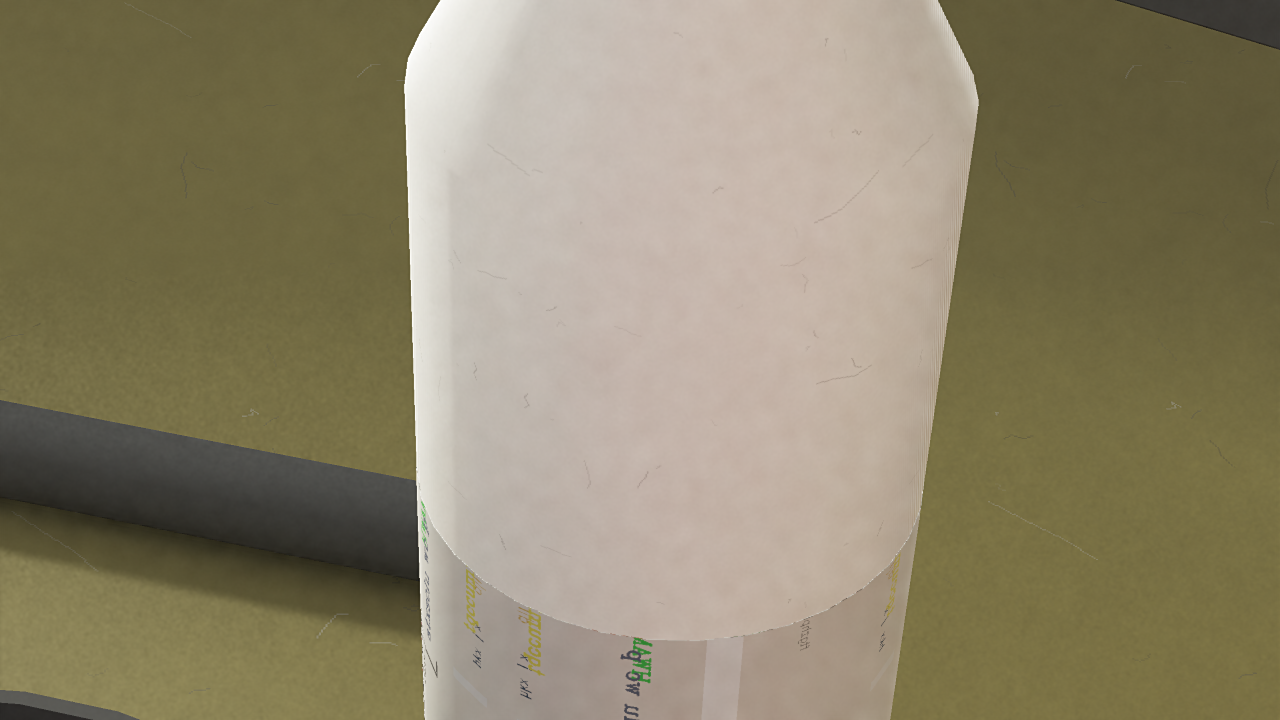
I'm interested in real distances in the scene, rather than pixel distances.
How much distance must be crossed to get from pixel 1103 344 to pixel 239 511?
258 millimetres

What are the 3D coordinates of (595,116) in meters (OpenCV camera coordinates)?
(-0.006, -0.034, 0.336)

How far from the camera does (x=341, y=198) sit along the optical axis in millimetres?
747

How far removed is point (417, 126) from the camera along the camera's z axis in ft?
1.175

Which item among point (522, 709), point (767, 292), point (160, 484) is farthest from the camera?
point (160, 484)

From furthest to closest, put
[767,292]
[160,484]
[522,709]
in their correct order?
[160,484], [522,709], [767,292]

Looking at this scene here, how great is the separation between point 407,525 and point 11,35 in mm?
303

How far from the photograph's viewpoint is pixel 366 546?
0.604 metres

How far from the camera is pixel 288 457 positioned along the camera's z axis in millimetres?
618

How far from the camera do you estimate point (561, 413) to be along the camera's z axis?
0.361 m

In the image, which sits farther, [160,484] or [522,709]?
[160,484]

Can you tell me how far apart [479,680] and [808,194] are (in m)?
0.118

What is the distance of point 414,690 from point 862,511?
23.1 centimetres

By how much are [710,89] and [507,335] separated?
5.2 cm

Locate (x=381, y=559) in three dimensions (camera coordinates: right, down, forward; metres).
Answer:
(-0.065, 0.050, 0.604)

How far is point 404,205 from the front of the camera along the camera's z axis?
2.446ft

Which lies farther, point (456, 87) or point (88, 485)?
point (88, 485)

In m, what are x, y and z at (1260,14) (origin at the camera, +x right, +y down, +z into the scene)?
(0.151, -0.084, 0.588)

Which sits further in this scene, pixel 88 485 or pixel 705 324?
pixel 88 485

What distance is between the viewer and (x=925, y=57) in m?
0.351

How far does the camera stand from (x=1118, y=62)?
82.5cm

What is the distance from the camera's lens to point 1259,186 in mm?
770

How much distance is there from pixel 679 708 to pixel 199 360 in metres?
0.322
